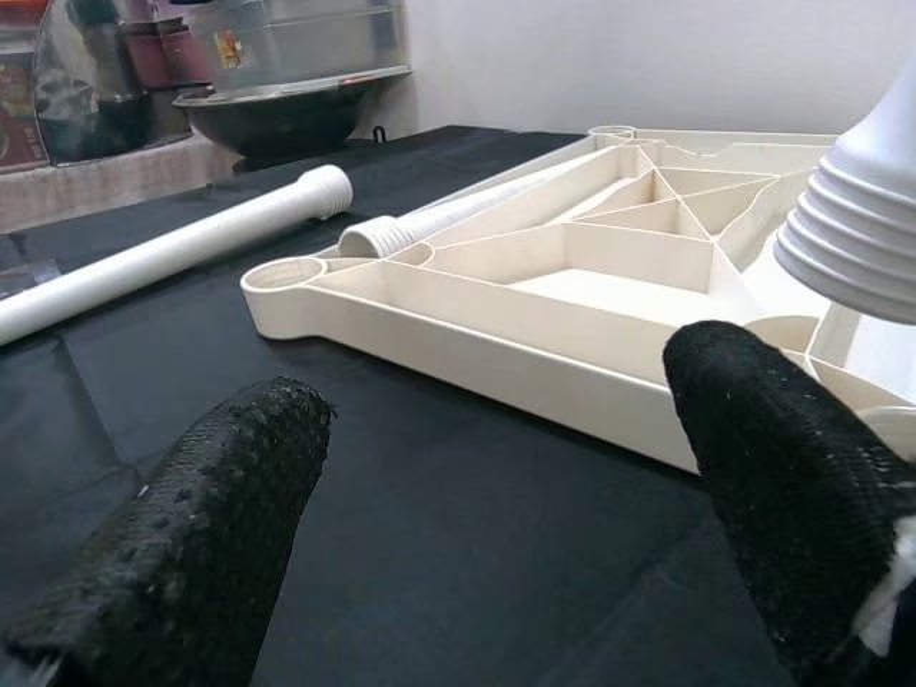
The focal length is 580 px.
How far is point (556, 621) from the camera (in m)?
0.181
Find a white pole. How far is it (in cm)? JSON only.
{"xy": [322, 192], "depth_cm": 56.7}
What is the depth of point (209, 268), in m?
0.489
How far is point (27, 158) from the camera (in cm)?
101.2
